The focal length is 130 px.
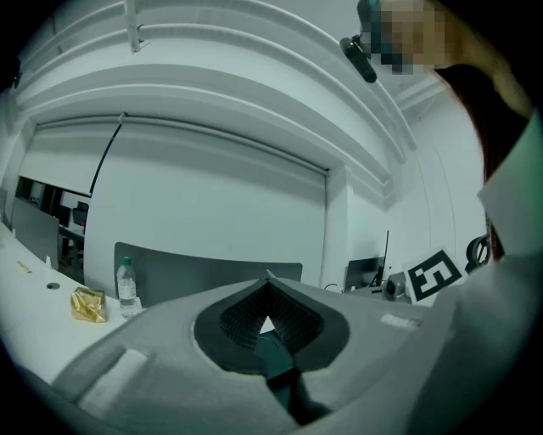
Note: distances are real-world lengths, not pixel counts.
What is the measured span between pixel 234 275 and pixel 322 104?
1399mm

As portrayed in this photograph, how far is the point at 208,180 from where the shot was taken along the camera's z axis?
2.419 feet

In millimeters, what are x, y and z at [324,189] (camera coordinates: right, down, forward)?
(512, -243, 1126)

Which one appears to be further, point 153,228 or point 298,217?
point 298,217

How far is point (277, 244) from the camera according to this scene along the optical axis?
2.851 feet

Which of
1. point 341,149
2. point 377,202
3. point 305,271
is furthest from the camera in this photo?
point 377,202

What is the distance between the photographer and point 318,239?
3.355ft

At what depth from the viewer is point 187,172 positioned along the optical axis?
691 millimetres

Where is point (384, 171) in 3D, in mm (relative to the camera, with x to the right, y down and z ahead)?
(1496, -582, 1281)

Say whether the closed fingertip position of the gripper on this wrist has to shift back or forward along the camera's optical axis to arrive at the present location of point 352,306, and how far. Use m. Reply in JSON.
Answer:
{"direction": "back", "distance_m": 0.058}

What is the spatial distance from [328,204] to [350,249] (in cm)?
42.8

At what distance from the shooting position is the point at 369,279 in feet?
2.958

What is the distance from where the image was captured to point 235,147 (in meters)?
0.833

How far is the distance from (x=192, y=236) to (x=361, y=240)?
138.8 centimetres

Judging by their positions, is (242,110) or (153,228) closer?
(153,228)

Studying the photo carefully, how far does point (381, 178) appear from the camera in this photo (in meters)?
1.413

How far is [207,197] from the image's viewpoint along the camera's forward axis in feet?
2.381

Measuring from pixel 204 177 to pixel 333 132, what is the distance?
1087mm

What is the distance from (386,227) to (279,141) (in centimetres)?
172.2

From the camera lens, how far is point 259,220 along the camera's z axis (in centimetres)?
83.9

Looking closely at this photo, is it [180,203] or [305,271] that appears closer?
[180,203]

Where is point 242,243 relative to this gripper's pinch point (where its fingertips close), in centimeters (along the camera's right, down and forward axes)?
(-17.9, 11.8, 66.8)

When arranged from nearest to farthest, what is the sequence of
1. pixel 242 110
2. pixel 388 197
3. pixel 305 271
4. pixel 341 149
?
pixel 242 110, pixel 305 271, pixel 341 149, pixel 388 197

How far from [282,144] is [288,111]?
0.267 meters

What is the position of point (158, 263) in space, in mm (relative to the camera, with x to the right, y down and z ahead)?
(-408, 176, 365)

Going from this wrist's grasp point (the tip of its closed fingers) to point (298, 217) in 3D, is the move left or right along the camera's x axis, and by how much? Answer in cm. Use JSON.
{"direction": "right", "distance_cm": 21.1}

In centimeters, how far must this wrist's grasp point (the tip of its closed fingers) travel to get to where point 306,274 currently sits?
96.8
